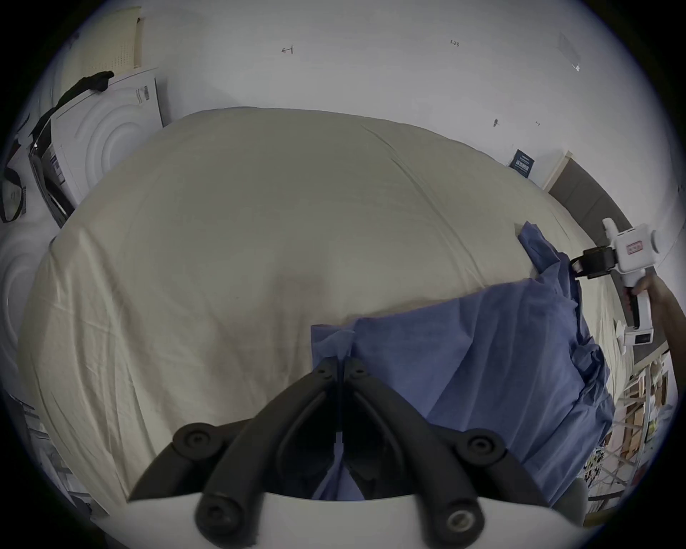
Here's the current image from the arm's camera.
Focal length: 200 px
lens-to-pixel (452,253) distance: 22.2cm
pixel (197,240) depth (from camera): 17.8cm
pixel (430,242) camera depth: 22.4cm
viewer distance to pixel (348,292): 17.2cm
